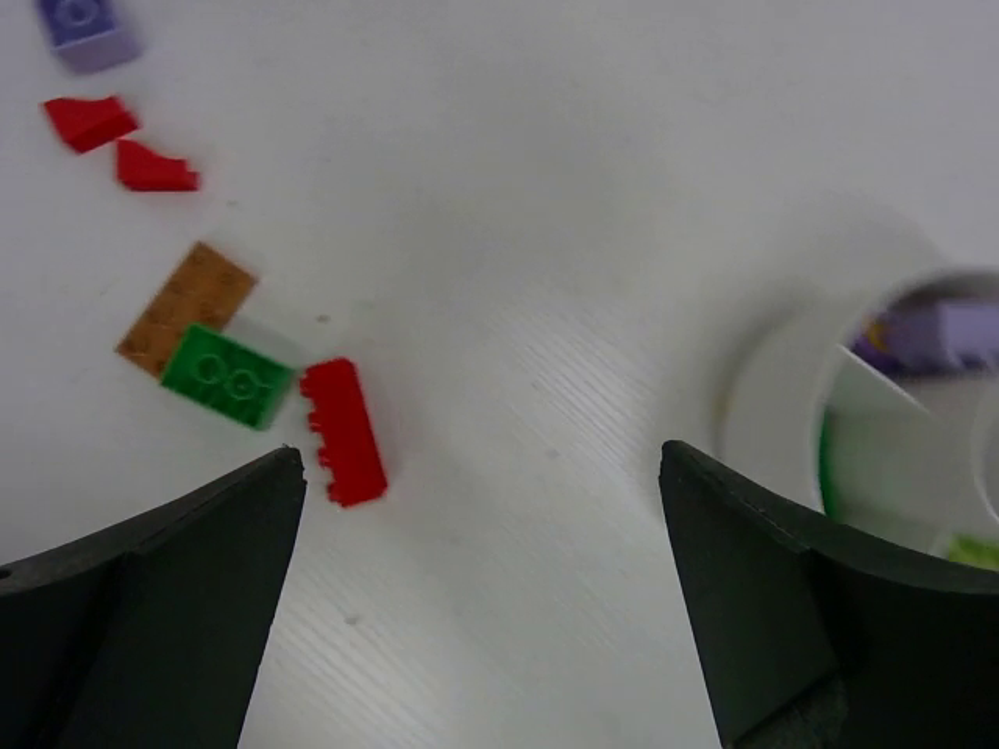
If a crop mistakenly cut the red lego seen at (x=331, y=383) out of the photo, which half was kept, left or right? Right.
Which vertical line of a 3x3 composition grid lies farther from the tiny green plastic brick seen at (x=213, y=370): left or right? Right.
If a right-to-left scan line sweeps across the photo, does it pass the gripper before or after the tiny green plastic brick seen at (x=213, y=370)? Before.
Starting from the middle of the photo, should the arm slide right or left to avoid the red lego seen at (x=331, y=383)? Right.
